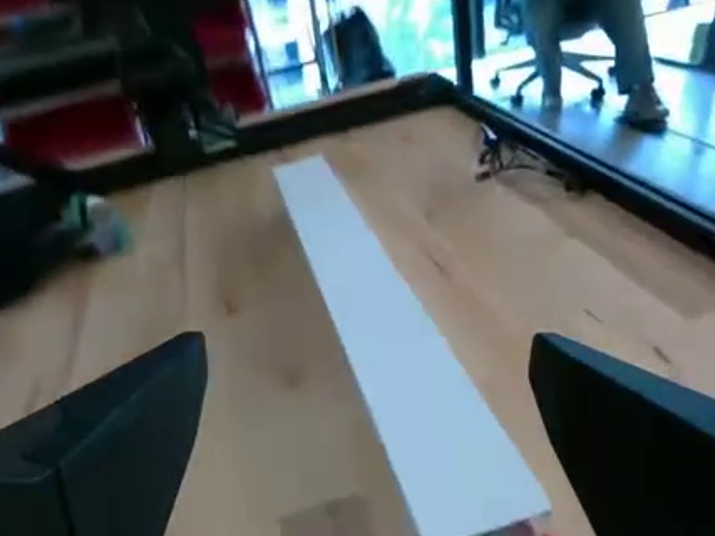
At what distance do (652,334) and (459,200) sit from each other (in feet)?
0.724

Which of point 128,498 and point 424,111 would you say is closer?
point 128,498

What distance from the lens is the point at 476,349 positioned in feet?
1.137

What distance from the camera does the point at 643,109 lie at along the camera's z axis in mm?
2526

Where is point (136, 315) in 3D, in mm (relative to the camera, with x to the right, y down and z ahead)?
(-181, 39, 434)

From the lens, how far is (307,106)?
77.9 centimetres

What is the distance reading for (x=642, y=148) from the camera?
2.396 metres

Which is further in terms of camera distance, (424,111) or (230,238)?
(424,111)

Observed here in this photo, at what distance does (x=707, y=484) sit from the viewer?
0.221 ft

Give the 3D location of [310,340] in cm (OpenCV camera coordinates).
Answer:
(-3.3, 5.0, 37.6)

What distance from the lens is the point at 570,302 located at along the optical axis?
1.219 ft

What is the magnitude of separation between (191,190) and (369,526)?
0.482 m

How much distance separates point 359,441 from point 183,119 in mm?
516

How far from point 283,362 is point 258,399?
3.4cm

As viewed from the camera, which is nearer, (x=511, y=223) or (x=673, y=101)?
(x=511, y=223)

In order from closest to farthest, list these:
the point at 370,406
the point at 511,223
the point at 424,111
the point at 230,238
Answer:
the point at 370,406, the point at 511,223, the point at 230,238, the point at 424,111

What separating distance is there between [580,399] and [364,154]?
0.571 metres

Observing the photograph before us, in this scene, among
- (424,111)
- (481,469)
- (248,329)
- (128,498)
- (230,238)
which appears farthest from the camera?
(424,111)

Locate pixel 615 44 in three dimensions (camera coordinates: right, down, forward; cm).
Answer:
(118.1, -102.9, 255.5)

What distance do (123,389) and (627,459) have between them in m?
0.073

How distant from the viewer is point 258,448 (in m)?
0.306

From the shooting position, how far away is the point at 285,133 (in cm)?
71.2

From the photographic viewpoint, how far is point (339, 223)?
41.4 cm
